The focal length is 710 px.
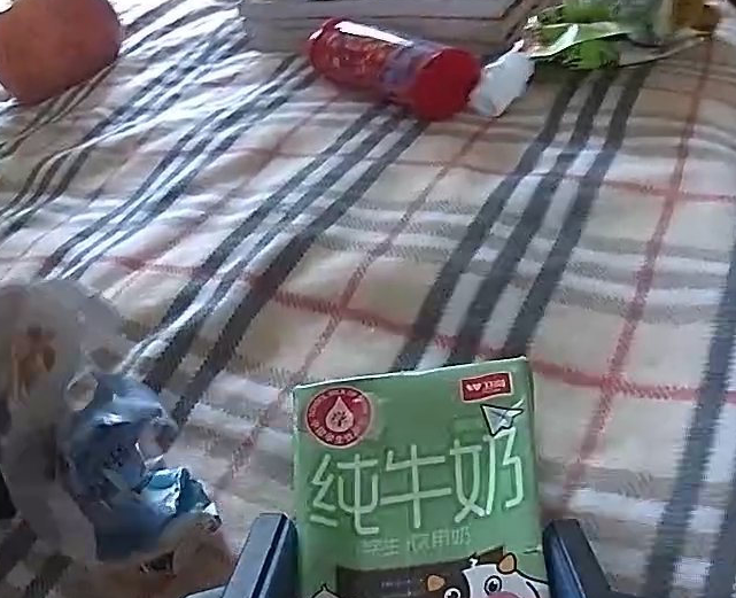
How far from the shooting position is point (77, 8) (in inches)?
16.13

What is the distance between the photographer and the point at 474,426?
0.129 metres

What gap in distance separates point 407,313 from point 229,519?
75mm

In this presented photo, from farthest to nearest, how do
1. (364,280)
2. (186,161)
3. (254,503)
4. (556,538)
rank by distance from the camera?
(186,161) → (364,280) → (254,503) → (556,538)

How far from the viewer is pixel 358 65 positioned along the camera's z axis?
30.2cm

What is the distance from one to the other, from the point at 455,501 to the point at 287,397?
0.250 feet

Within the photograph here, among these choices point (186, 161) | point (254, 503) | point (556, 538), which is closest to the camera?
point (556, 538)

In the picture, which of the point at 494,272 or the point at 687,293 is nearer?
the point at 687,293

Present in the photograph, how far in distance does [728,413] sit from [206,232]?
182 millimetres

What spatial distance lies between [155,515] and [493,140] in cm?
18.4

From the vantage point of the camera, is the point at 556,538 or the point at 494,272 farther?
the point at 494,272

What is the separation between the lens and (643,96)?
262 mm

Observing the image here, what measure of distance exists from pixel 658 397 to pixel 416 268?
0.265ft

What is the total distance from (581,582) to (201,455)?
112mm

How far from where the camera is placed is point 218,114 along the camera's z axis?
32.9cm

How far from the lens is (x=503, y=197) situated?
22.6 centimetres

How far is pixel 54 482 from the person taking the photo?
136 mm

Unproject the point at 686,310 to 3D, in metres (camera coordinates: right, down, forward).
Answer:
(0.083, 0.002, 0.173)

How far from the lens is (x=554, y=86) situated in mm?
286

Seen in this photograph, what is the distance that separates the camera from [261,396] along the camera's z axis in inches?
7.41

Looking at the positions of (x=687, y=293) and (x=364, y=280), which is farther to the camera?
(x=364, y=280)

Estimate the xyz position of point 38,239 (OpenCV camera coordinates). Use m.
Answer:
(-0.142, -0.027, 0.282)

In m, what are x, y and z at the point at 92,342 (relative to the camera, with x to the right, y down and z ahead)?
(-0.058, 0.008, 0.140)
